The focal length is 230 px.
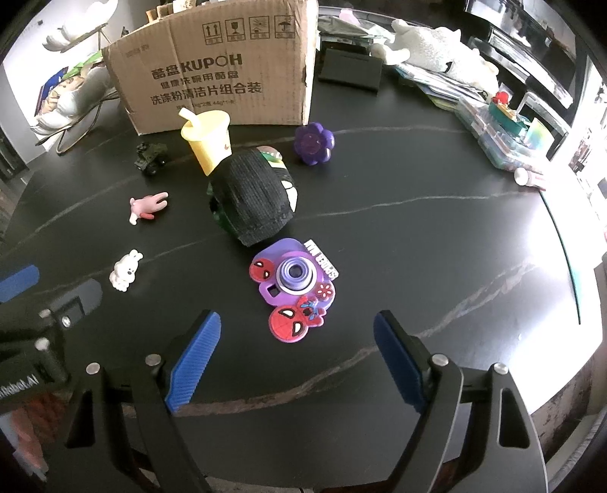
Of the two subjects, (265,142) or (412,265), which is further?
(265,142)

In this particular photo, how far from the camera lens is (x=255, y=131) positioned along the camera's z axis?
0.798 feet

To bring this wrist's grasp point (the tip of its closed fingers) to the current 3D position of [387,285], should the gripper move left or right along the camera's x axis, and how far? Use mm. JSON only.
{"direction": "right", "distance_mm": 66}

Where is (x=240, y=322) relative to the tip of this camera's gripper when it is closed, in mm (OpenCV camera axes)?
(-40, 15, 22)

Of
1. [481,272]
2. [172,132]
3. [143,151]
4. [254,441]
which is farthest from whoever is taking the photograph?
[172,132]

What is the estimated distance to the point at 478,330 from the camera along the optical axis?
0.472 feet

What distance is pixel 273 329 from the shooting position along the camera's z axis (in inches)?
5.50

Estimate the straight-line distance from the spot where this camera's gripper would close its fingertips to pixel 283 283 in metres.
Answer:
0.028

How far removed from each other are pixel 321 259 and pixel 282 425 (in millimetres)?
119

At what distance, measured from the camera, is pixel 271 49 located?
162 millimetres

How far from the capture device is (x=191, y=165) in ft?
0.715

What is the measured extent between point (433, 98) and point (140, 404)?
49.0 centimetres

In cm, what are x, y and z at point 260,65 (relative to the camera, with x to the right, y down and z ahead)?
(-3.7, -18.2, 17.8)

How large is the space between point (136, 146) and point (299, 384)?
0.337 m

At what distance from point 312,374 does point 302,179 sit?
162mm

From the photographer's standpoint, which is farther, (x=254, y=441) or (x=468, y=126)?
(x=468, y=126)

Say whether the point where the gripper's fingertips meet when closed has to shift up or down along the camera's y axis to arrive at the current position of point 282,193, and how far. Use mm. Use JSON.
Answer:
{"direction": "up", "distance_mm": 72}

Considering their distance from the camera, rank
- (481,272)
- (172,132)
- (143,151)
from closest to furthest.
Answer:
(481,272)
(143,151)
(172,132)

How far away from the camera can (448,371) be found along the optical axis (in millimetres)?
61

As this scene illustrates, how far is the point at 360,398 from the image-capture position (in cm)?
12.7

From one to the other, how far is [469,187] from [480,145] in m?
0.129

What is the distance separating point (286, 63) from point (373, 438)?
324 mm

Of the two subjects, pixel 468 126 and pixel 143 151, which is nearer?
pixel 143 151

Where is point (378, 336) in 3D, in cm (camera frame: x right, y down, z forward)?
(4.2, 4.6, 10.8)

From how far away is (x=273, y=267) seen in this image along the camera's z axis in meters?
0.159

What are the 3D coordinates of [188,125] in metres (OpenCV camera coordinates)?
(-0.096, -0.108, 0.170)

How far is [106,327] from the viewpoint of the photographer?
142 mm
